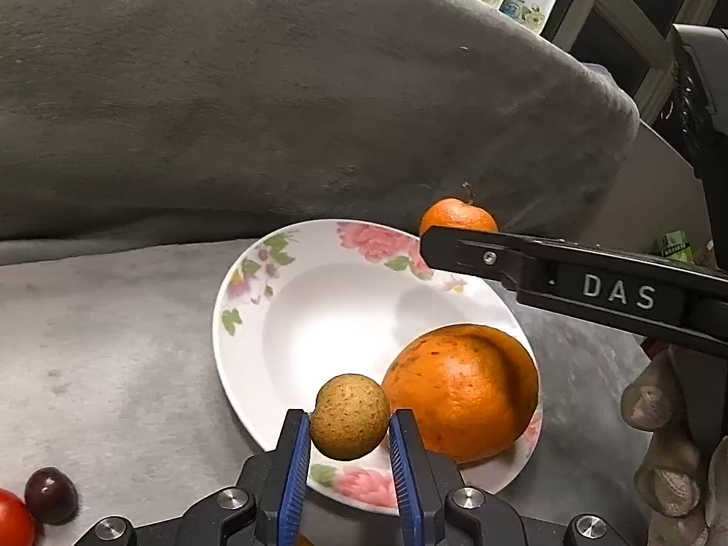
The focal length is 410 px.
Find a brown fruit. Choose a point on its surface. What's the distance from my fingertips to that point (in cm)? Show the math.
Where the fingertips would meet: at (349, 422), depth: about 13.1 cm
Brown fruit: at (349, 421), depth: about 11.4 cm
Ahead = object depth - fingertip depth = 11.4 - 13.1 = -1.7 cm
Right of the fingertips: about 0.0 cm
Down from the fingertips: about -0.5 cm
Total distance = sqrt(ahead^2 + right^2 + down^2) = sqrt((-1.7)^2 + 0.0^2 + (-0.5)^2) = 1.8 cm
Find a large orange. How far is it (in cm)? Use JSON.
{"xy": [466, 380], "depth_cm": 14.7}
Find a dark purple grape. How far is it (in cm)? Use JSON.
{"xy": [51, 496], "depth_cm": 11.0}
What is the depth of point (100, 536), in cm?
6.1
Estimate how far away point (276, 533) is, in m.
0.07
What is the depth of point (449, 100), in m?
0.24
